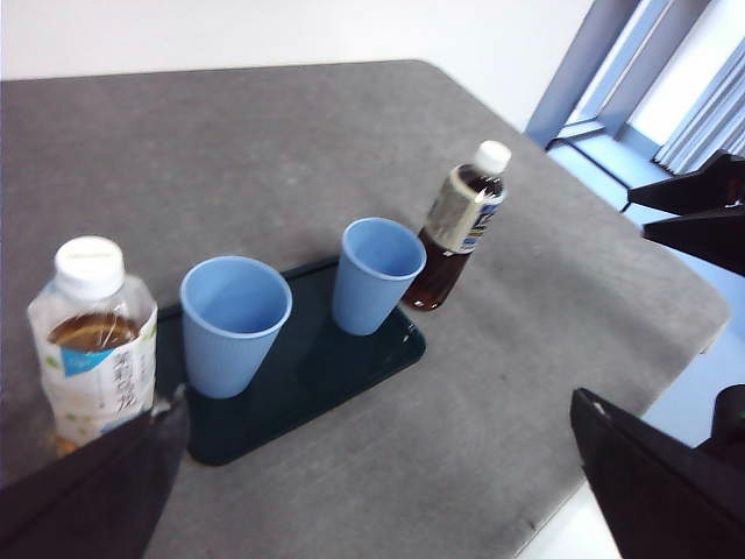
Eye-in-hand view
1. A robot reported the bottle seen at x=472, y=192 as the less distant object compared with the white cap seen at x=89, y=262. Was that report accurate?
no
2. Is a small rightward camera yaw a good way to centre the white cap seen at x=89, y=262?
no
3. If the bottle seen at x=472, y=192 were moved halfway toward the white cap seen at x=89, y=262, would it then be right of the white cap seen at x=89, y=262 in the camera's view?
yes
